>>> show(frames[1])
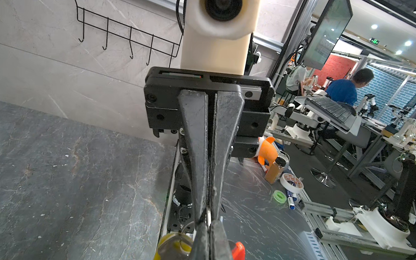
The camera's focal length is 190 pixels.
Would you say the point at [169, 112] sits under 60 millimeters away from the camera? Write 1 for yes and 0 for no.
0

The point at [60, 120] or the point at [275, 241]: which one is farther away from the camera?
point at [60, 120]

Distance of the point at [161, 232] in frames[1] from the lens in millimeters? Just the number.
474

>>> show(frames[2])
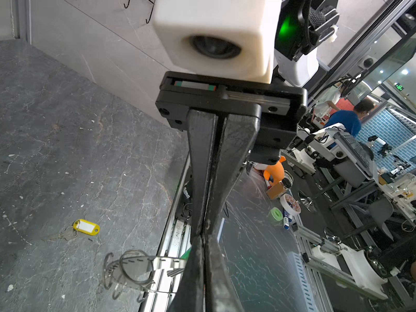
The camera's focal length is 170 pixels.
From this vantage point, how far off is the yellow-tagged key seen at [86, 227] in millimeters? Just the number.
358

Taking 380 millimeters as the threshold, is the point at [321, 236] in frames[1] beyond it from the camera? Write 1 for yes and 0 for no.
1

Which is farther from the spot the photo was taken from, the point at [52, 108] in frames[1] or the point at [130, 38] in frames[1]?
point at [52, 108] in frames[1]

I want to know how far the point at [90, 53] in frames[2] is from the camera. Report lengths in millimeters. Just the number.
659

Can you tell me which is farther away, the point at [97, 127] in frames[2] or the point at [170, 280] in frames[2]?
point at [97, 127] in frames[2]

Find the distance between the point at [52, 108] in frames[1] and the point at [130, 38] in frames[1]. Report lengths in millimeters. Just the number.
433

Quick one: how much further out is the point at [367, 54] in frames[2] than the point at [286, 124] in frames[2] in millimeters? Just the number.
414

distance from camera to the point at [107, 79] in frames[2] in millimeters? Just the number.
710

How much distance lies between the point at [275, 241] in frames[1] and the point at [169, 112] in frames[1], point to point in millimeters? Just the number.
567

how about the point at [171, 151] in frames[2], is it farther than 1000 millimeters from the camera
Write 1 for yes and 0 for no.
0

